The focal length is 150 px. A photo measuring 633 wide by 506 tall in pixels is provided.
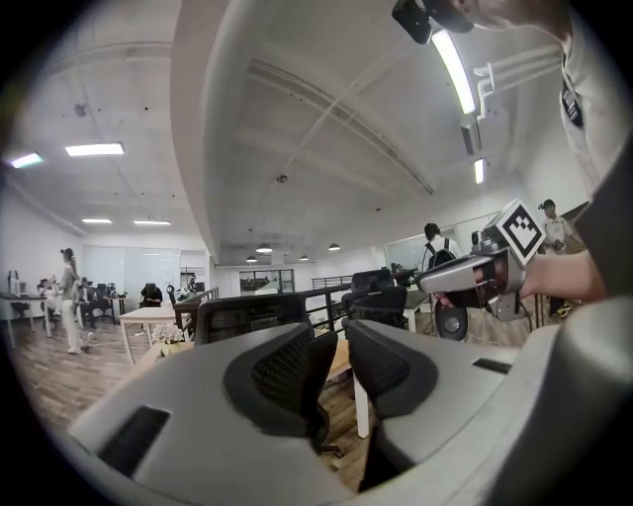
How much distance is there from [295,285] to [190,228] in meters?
4.041

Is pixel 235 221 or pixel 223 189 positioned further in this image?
pixel 235 221

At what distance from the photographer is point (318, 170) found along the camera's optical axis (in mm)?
3023

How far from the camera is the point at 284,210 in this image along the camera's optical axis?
4.441 m

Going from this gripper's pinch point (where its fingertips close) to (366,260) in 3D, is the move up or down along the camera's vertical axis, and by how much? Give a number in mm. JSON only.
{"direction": "down", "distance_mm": 298}

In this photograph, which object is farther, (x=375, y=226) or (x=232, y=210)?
(x=375, y=226)

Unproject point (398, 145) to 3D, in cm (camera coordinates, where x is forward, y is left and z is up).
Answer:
(227.5, -142.1, 196.7)

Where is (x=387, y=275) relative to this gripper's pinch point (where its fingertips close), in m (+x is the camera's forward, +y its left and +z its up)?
(0.955, -0.483, -0.135)

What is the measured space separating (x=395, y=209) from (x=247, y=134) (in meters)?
4.981

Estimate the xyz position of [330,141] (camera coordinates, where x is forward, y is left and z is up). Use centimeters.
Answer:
(231.0, -15.3, 194.2)

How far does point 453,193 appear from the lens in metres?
3.534

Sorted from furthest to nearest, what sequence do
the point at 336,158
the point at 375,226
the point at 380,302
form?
the point at 375,226, the point at 336,158, the point at 380,302

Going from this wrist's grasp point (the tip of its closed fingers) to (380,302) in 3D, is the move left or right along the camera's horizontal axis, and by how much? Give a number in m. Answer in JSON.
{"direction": "right", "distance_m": 0.432}

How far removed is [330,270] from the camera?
5.259 metres

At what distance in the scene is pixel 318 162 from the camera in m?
2.810

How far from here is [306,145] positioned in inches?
92.40

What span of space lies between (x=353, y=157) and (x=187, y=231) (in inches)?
206.32

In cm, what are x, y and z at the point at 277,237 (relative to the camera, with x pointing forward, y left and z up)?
(586.8, 181.2, 51.6)

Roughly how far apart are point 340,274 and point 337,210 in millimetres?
2201

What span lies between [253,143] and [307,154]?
99.9cm

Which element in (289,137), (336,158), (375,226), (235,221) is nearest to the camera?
(289,137)

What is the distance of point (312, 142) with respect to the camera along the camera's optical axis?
229.1cm

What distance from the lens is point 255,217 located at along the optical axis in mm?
4609

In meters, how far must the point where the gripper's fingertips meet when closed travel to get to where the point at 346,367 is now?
0.664

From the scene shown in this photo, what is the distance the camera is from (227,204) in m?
3.600

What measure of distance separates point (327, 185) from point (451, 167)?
10.682ft
